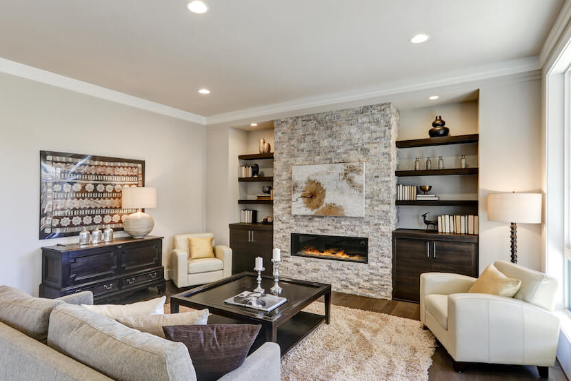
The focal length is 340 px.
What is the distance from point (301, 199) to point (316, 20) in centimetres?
272

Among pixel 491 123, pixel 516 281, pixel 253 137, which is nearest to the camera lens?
pixel 516 281

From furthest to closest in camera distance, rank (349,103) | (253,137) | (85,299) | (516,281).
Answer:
(253,137) → (349,103) → (516,281) → (85,299)

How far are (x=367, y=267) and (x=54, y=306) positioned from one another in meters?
3.72

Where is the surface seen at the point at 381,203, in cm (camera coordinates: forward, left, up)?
(452, -126, -18)

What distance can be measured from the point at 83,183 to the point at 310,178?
2.98 m

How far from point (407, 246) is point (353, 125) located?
175cm

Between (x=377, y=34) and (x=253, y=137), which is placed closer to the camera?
(x=377, y=34)

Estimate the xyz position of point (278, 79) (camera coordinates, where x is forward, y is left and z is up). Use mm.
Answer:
(4180, 92, 1357)

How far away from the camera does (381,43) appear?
3220 millimetres

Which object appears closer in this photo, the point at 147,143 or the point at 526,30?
the point at 526,30

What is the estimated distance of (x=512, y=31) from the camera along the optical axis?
9.92 ft

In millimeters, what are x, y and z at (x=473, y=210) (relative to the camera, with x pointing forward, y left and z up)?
(4440, -2408, -260)

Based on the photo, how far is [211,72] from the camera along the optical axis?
12.8 feet

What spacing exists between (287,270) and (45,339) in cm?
382

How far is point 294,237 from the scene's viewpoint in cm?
523

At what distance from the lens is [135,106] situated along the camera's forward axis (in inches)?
190

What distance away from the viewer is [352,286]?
4.71 metres

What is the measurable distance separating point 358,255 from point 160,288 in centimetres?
280

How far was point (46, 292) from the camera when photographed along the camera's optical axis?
370 centimetres

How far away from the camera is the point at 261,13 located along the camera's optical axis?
8.78 feet

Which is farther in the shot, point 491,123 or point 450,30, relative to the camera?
point 491,123

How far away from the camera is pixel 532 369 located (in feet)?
8.83
